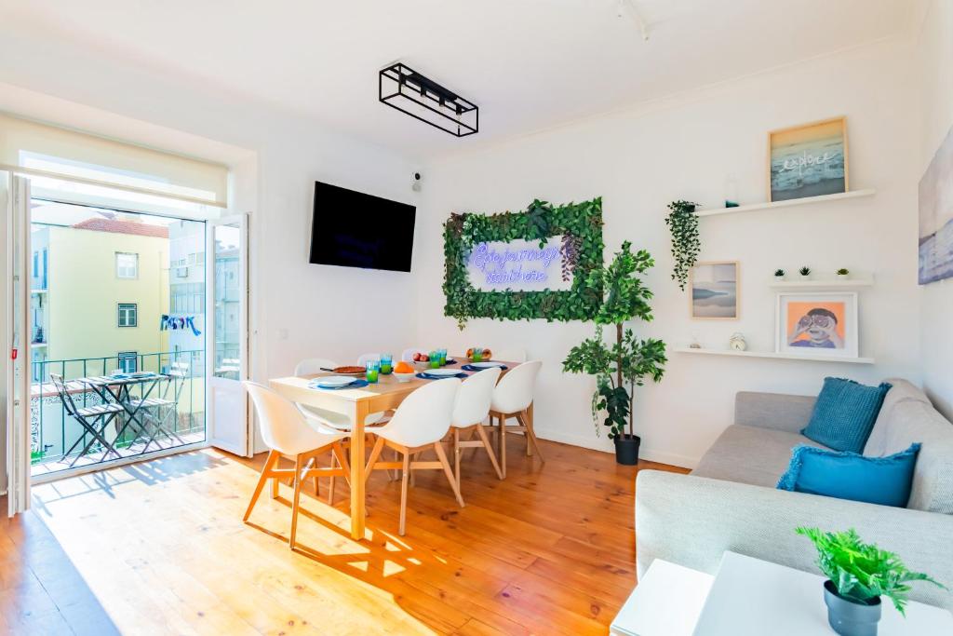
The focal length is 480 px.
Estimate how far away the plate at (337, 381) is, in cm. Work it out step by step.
Edge pixels: (312, 381), (356, 379)
Real size ~ 28.6 cm
Size in pixels = sqrt((356 - 312)**2 + (381 - 379)**2) = 44 px
Depth = focal length * real size / size in pixels = 480 * 28.6 / 44 = 312.0 cm
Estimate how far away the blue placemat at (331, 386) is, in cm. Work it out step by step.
Edge pixels: (316, 388), (367, 382)
Real size ~ 32.9 cm
Size in pixels = sqrt((367 - 316)**2 + (388 - 382)**2) = 51 px
Depth = focal length * real size / size in pixels = 480 * 32.9 / 51 = 309.6 cm
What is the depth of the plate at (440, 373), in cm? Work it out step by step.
Edge pixels: (419, 374), (462, 372)
Real size ~ 31.3 cm
Size in pixels = sqrt((462 - 419)**2 + (374 - 372)**2) = 43 px
Depth = focal length * real size / size in pixels = 480 * 31.3 / 43 = 349.4 cm
